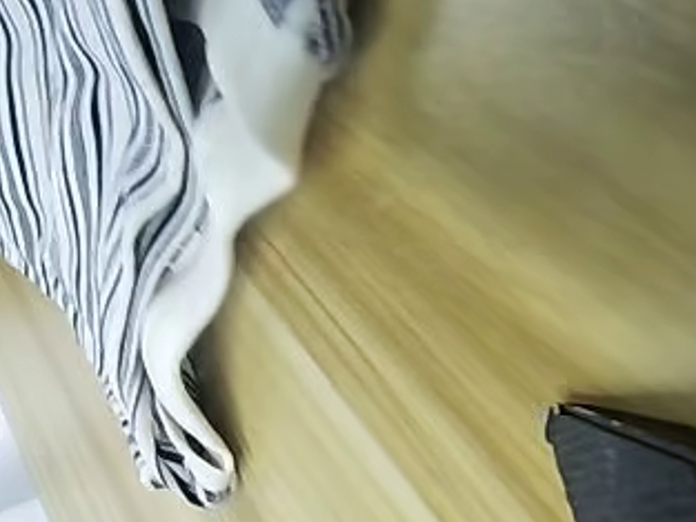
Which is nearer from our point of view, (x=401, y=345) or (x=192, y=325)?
(x=401, y=345)

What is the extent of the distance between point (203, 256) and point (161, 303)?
0.026 meters

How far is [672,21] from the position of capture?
74 mm

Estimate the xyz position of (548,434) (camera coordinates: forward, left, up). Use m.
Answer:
(0.093, -0.028, -0.024)

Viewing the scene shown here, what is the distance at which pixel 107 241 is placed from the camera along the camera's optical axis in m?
0.191

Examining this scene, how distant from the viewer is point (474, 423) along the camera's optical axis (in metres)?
0.108

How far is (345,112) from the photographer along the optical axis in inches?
4.59

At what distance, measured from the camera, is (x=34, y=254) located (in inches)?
10.39

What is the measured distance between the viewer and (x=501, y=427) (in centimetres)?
10.3

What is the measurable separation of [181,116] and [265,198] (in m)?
0.025

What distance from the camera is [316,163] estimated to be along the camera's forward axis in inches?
4.98

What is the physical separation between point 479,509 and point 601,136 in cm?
6.2

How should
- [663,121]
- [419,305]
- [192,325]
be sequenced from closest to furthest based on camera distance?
[663,121], [419,305], [192,325]

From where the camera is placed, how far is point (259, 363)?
0.540 feet

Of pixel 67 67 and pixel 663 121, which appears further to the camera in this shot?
pixel 67 67

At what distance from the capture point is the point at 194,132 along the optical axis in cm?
14.3

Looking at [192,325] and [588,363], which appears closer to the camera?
[588,363]

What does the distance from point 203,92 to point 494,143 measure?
0.064m

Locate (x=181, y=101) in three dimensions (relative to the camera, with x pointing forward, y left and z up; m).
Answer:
(0.141, 0.034, 0.032)

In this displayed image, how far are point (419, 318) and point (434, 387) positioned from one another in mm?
12

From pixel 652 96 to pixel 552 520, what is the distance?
0.194 ft

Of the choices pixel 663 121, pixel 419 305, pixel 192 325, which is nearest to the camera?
pixel 663 121

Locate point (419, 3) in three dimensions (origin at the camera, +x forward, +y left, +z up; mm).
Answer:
(100, -9, 34)
